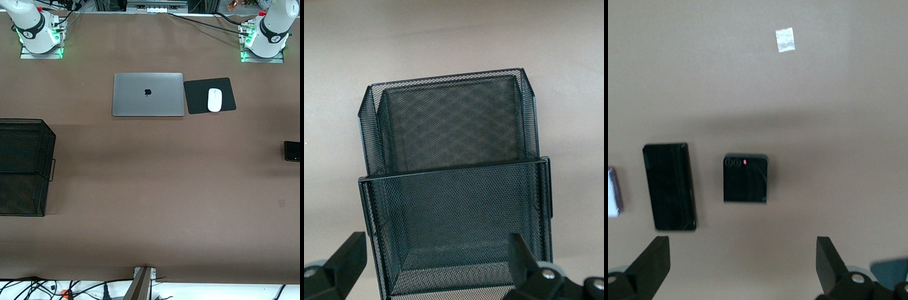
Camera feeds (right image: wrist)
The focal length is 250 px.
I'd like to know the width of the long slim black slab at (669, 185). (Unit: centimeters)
7.4 centimeters

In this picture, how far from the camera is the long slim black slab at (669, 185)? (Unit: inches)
16.2 inches

